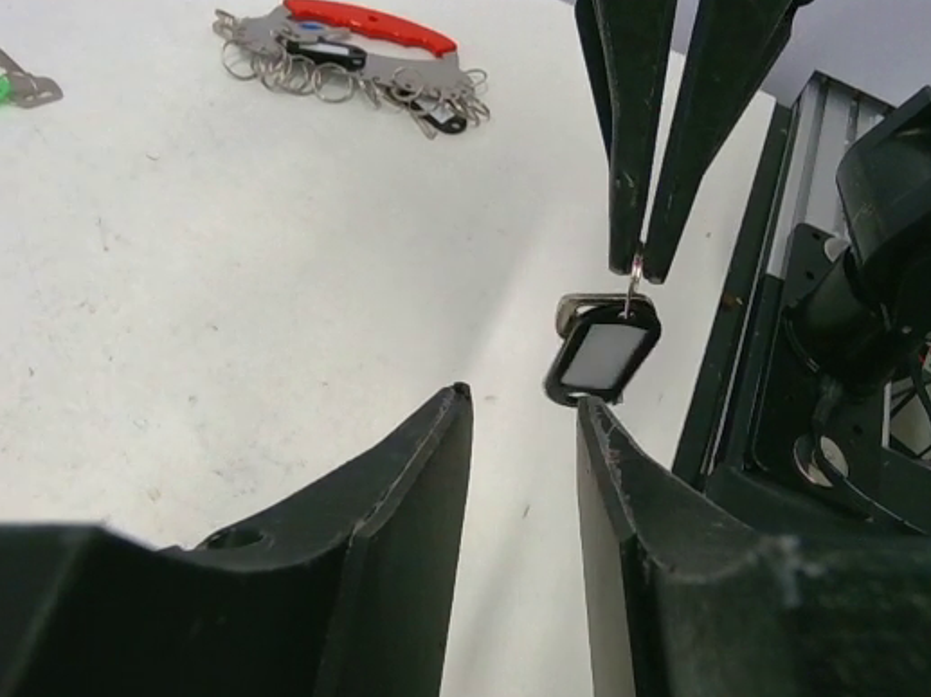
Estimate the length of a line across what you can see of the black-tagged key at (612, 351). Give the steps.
Physical size: about 2.1 cm
Opposite edges: (564, 343), (645, 358)
Size in pixels = sqrt((645 - 564)^2 + (358 - 343)^2) = 82 px
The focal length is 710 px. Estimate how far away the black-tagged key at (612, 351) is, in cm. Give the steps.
Distance = focal length * physical size / size in pixels = 710 * 2.1 / 82 = 18.2 cm
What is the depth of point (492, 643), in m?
0.275
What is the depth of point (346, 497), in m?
0.088
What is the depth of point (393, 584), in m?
0.079
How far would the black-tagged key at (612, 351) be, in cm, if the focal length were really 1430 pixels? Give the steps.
Distance = focal length * physical size / size in pixels = 1430 * 2.1 / 82 = 36.6 cm
